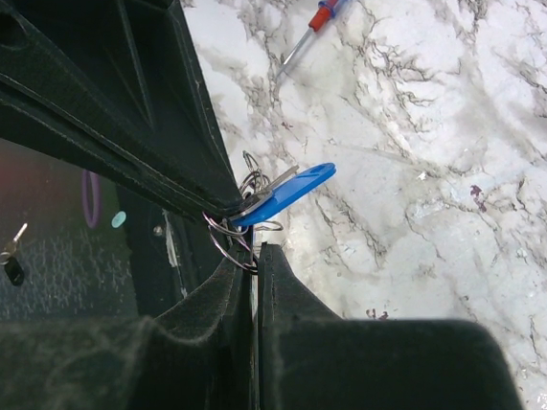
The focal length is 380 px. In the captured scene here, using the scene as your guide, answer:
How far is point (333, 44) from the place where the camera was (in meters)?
0.42

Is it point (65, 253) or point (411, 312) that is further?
point (65, 253)

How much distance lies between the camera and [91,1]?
11.9 cm

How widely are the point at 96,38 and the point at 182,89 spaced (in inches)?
1.27

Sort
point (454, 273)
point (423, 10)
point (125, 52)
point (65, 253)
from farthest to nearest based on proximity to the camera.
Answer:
1. point (65, 253)
2. point (423, 10)
3. point (454, 273)
4. point (125, 52)

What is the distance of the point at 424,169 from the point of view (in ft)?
1.13

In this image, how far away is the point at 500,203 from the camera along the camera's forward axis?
1.025 ft

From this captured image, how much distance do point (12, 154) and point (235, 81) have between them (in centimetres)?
39.6

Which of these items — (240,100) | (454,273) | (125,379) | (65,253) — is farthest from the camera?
(65,253)

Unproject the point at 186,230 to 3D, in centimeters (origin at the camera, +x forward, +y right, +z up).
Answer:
(42.7, -9.9, -2.9)

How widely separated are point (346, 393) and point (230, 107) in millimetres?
444

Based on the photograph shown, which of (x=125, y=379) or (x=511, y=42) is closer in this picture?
(x=125, y=379)

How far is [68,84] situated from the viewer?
100mm

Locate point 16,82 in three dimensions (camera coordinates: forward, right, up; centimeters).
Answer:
(9.9, -6.9, 3.3)

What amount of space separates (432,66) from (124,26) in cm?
33.0

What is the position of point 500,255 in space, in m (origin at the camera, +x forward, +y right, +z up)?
(0.302, 0.185, -0.041)

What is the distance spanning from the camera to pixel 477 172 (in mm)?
326

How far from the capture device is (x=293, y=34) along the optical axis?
1.457ft

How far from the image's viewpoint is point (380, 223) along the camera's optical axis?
346 mm

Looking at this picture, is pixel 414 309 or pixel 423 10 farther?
pixel 423 10

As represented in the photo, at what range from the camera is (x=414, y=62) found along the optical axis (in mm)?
376

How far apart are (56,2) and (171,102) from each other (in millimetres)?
45

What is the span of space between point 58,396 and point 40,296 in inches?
21.43
